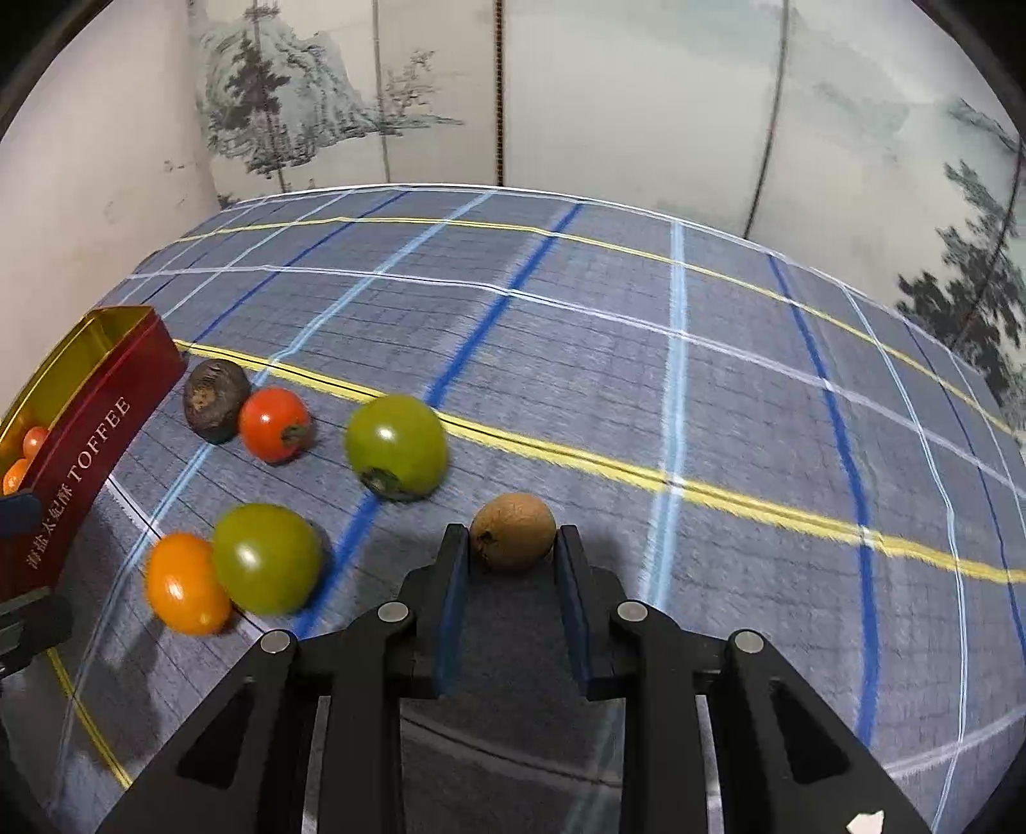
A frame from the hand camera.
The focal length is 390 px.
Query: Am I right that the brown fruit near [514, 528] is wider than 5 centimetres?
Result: no
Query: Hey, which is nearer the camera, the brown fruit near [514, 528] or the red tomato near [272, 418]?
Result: the brown fruit
